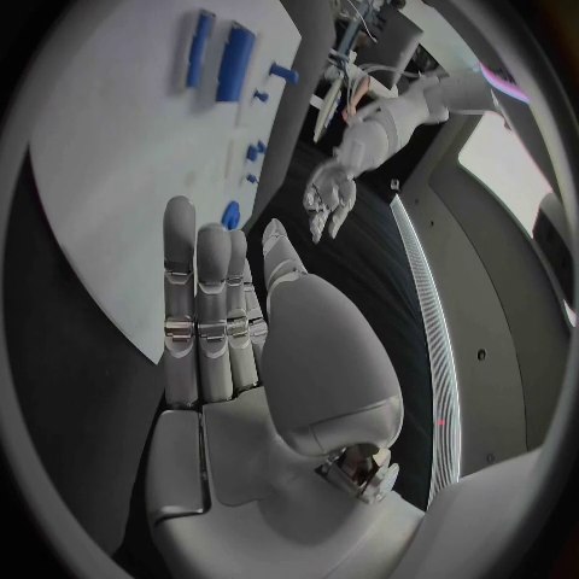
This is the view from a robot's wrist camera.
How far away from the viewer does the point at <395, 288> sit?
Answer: 1355 millimetres
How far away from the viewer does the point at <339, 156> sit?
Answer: 305 millimetres
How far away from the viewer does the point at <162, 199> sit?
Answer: 120 millimetres
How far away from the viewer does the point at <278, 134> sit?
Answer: 370 millimetres
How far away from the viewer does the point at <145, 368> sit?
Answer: 180 millimetres
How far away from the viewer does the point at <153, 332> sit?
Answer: 182 millimetres
